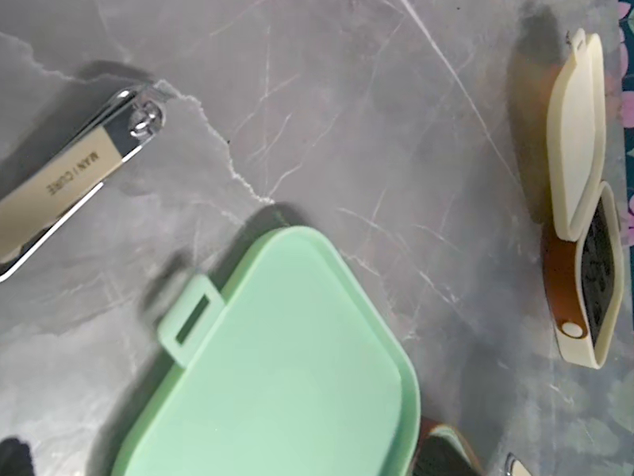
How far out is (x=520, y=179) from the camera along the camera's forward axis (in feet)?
1.18

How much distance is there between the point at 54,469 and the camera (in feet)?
0.41

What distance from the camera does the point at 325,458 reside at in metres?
0.21

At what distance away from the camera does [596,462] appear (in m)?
0.52

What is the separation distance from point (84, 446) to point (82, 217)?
0.05 metres

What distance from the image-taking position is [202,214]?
0.506 feet

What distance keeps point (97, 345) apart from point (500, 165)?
265mm

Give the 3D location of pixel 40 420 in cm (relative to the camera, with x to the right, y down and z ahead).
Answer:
(-6.5, 3.9, 12.1)

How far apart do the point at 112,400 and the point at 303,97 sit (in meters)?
0.11

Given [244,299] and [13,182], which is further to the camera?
[244,299]

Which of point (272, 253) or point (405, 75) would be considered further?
point (405, 75)

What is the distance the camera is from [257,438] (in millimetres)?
179

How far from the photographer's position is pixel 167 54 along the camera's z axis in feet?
0.46

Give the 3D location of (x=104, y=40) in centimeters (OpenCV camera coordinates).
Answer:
(-5.4, -4.7, 12.4)

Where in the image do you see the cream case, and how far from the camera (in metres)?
[578, 129], 0.356 metres

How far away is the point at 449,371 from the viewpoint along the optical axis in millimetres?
289

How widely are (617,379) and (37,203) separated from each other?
1.956ft

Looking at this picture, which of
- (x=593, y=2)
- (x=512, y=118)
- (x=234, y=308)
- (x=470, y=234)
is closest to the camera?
(x=234, y=308)
